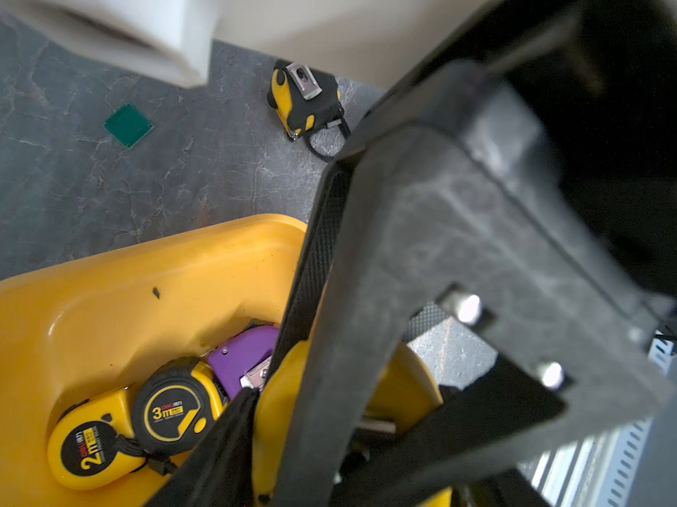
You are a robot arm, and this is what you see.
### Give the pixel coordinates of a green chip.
[129, 126]

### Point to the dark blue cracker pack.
not in this picture

